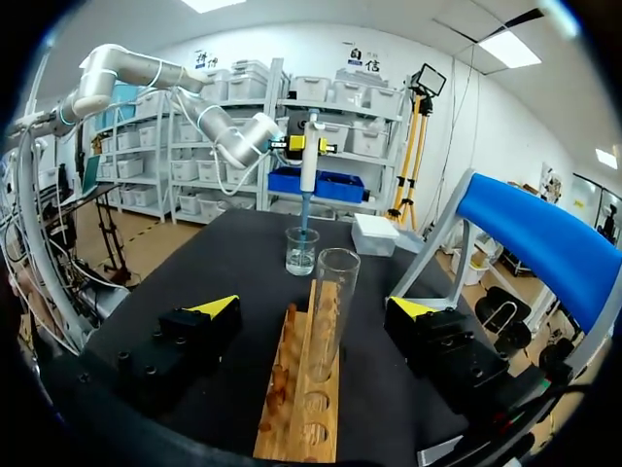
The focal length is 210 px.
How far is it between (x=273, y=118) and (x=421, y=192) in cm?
186.3

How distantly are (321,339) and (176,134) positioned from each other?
2.786 m

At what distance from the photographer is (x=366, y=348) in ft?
0.847

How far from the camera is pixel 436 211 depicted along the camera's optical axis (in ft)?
7.537

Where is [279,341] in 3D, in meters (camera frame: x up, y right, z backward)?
(-0.158, -0.050, -0.249)

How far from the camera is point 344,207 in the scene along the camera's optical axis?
228.2cm

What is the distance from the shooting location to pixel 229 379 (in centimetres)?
18.5

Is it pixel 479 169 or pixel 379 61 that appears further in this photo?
pixel 479 169

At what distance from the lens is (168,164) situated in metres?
1.768

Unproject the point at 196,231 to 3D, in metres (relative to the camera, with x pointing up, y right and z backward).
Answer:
(-0.040, -1.310, -1.999)

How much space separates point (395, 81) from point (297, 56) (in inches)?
44.89

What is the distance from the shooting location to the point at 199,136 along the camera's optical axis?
1752 mm

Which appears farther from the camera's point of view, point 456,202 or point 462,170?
point 462,170

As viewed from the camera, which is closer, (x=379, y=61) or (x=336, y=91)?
(x=336, y=91)

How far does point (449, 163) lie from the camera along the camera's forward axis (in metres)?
2.081

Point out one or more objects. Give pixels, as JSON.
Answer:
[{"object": "clear test tube", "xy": [332, 311]}]

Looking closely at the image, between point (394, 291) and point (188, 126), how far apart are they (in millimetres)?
2299

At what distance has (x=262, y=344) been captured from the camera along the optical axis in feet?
0.812
